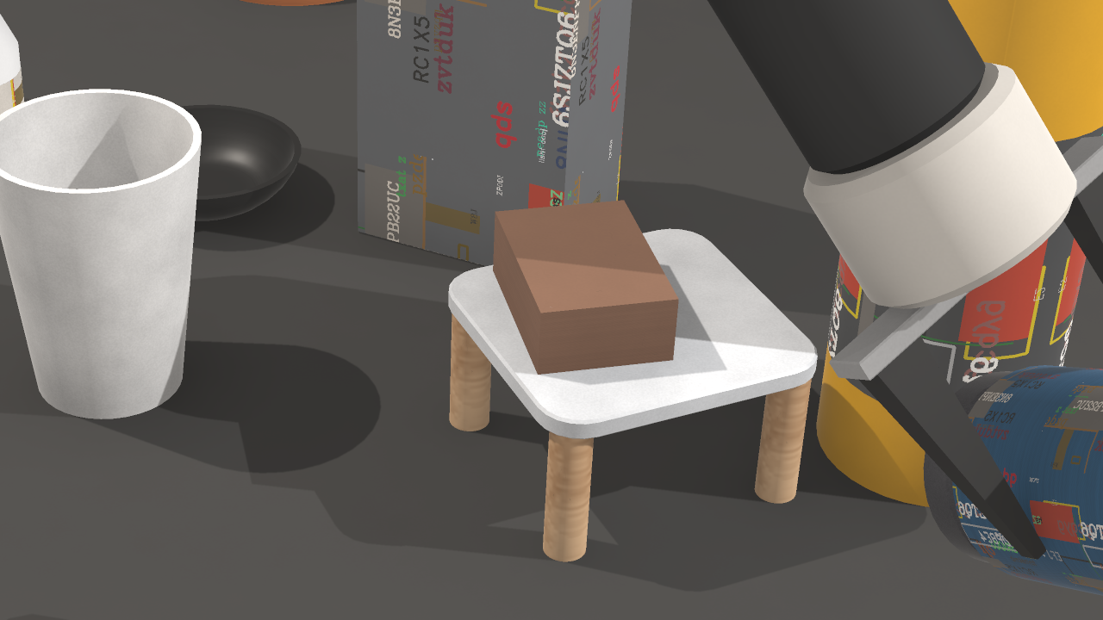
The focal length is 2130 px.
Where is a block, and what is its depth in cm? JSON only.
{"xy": [583, 287], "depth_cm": 74.9}
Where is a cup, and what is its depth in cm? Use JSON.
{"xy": [101, 244], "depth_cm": 76.6}
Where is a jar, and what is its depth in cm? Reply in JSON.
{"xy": [1040, 470], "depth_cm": 58.0}
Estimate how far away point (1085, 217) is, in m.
0.587
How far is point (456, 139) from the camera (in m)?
0.897
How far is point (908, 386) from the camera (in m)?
0.561
